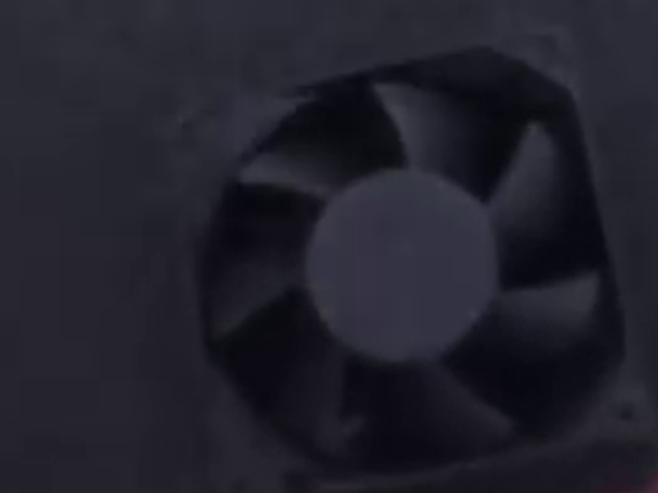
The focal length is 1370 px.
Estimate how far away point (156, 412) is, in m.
0.326
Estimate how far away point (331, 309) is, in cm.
29.5
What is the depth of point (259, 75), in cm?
33.8
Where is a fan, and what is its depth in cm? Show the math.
Position in the image: (412, 311)
Endpoints: (202, 314), (599, 227)
Span in the image = √((599 - 202)² + (314 - 227)²) = 406 px
Actual span ≈ 9.2 cm
Depth = focal length · actual span / span in the image = 1370 · 9.2 / 406 = 31.0 cm
